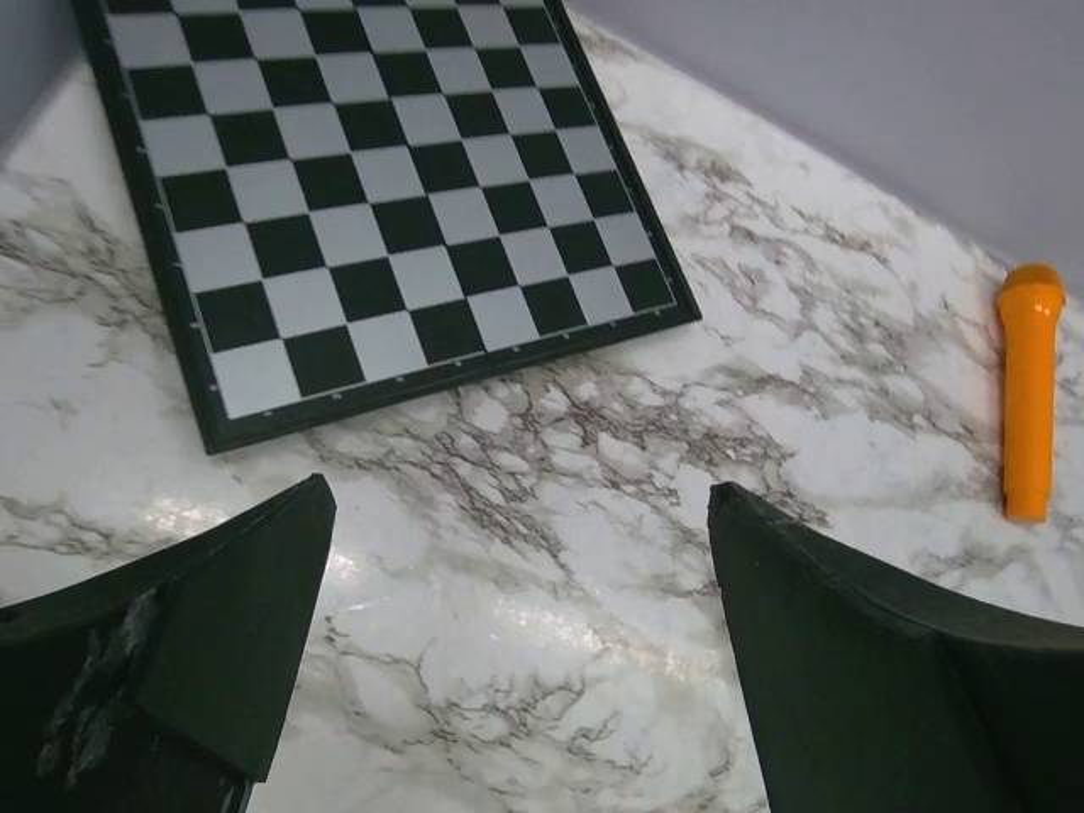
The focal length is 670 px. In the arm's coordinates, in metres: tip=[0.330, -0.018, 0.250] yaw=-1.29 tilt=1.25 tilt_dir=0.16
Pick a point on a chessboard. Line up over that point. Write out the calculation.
Chessboard: pixel (393, 207)
Spot straight below the gripper: (384, 591)
Error right in the image ≈ -0.016 m
Error up in the image ≈ 0.221 m
Image right, in the arm's axes = (cos(yaw), sin(yaw)) = (cos(-1.29), sin(-1.29)) = (0.277, -0.961)
Image up, in the arm's axes = (-sin(yaw), cos(yaw)) = (0.961, 0.277)
Move = error right · image right + error up · image up = -0.016 · (0.277, -0.961) + 0.221 · (0.961, 0.277) = (0.208, 0.077) m
New position = tip + move = (0.330, -0.018) + (0.208, 0.077) = (0.538, 0.059) m
Length of the move = √(0.208² + 0.077²) = 0.222 m
Lined up already (within 0.02 m)? 0.222 ≥ 0.02, so no
